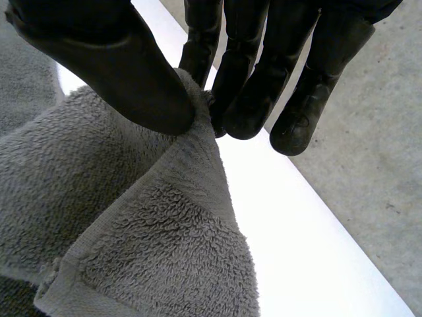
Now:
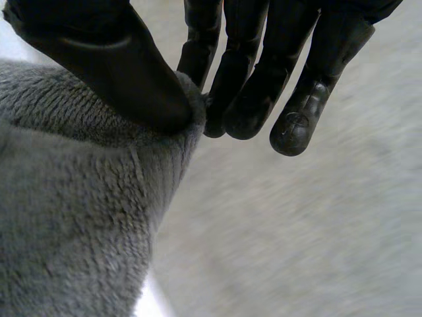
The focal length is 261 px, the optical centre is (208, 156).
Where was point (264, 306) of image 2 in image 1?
out of view
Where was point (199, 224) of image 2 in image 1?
[362, 122]
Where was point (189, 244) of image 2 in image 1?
[352, 144]
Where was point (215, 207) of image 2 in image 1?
[382, 100]
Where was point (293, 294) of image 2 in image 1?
out of view
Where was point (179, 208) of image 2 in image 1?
[336, 109]
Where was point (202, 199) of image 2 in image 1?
[363, 94]
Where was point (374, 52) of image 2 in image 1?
out of view
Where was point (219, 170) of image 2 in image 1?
[384, 57]
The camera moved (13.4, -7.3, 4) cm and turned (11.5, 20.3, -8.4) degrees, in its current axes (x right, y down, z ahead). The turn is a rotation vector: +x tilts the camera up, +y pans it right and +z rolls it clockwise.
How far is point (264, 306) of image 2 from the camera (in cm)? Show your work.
Match in image 1: out of view, so can't triangulate
Estimated depth ~ 53.4 cm
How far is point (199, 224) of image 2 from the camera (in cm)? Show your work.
Match in image 1: (362, 122)
Lens distortion: small
Corrected for the turn = (362, 122) rotated by (-11.5, -20.3, 8.4) degrees = (255, 190)
Disparity in x = 255 - 199 = 56 px
Pixels from centre = 255 - 208 = 47 px
Depth = (focal length * move right - pixels from centre * move ahead) / disparity = (261 * 13.4 - 47 * 4) / 56 = (3497.4 - 188) / 56 = 3309.4 / 56 = 59.1 cm
